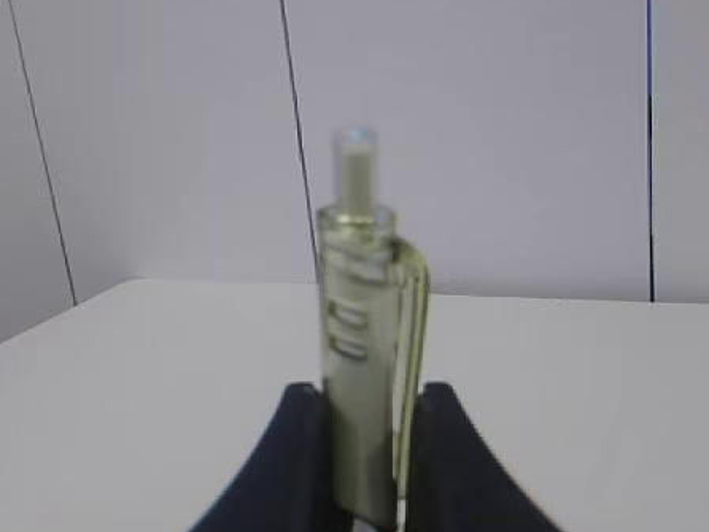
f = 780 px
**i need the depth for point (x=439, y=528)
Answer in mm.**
82

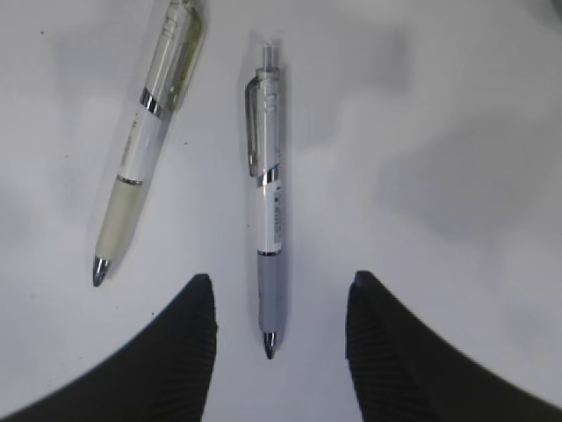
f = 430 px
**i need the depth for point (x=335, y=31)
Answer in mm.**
195

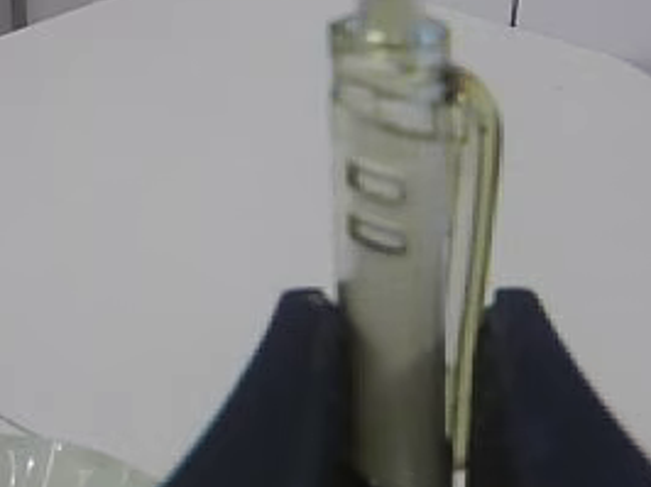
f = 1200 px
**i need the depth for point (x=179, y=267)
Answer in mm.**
688

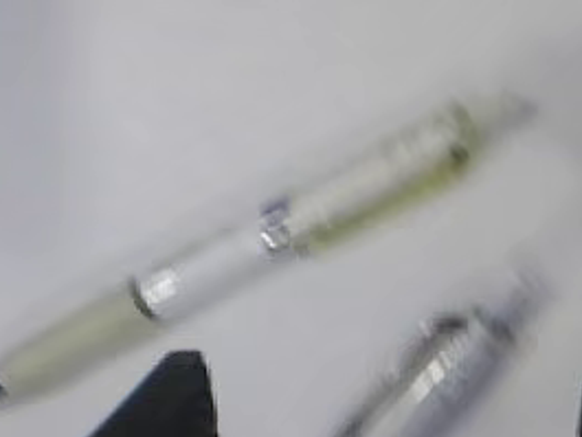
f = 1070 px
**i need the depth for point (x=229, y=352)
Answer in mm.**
254

